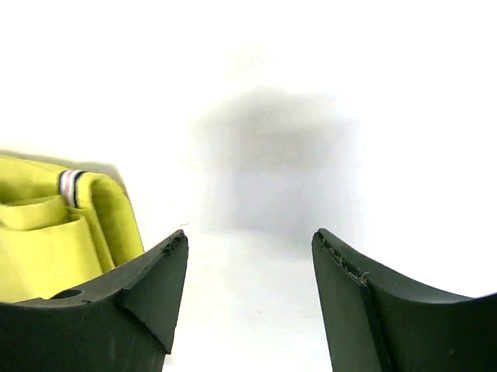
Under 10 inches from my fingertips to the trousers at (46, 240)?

yes

